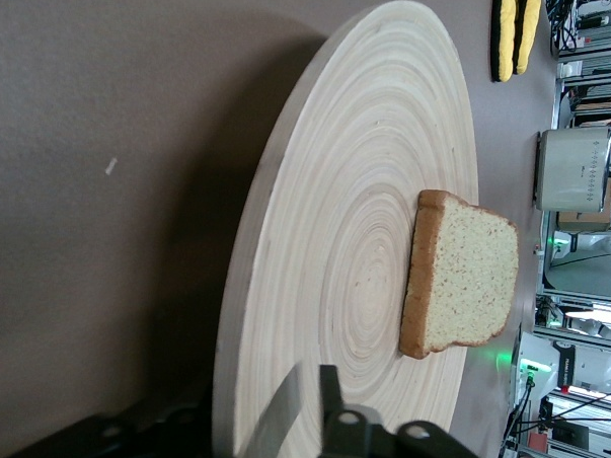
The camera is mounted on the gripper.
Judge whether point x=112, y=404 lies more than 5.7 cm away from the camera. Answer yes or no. yes
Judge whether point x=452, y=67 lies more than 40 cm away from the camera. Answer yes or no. no
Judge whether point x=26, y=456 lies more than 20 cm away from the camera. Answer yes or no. no
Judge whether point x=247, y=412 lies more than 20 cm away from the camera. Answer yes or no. no
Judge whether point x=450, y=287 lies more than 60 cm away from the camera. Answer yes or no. no
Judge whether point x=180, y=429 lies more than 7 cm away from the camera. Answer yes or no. yes
